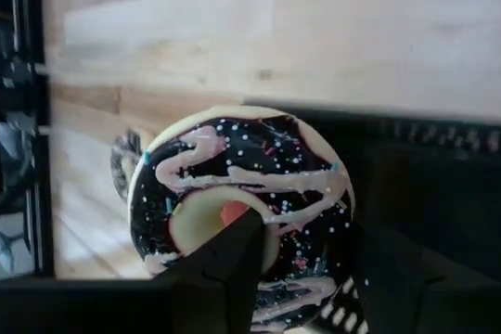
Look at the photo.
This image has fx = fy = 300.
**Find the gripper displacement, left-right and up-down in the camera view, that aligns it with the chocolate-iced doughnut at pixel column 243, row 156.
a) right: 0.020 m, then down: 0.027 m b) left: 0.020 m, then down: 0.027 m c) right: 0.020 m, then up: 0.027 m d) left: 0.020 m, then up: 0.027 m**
d) left: 0.020 m, then up: 0.027 m

